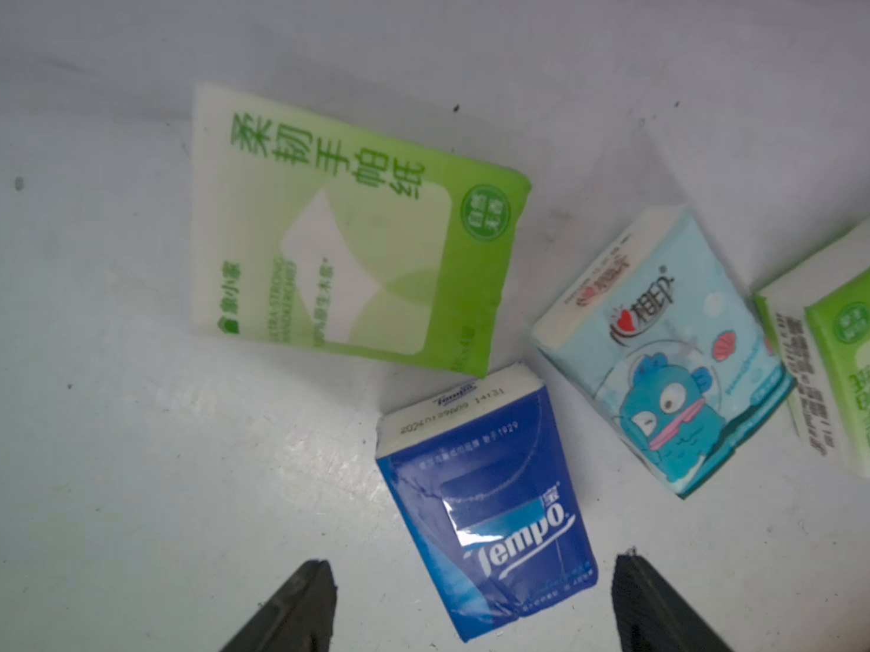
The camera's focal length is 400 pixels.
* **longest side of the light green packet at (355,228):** 3 in
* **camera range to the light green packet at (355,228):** 3 in
